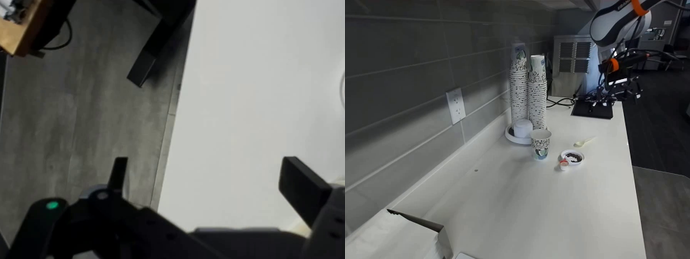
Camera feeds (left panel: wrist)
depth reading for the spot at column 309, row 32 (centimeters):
33.1
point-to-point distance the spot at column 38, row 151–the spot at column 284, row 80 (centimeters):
139.0
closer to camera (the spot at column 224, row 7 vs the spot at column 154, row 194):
spot at column 224, row 7
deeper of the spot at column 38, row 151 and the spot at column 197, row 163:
spot at column 38, row 151
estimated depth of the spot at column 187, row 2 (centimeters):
104.5
